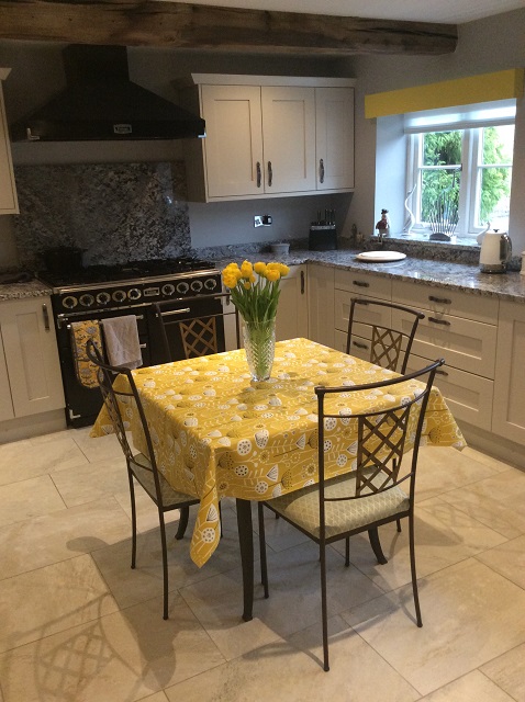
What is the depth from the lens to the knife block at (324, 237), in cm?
489.9
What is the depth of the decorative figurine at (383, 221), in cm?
474.5
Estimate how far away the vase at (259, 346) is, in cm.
244.5
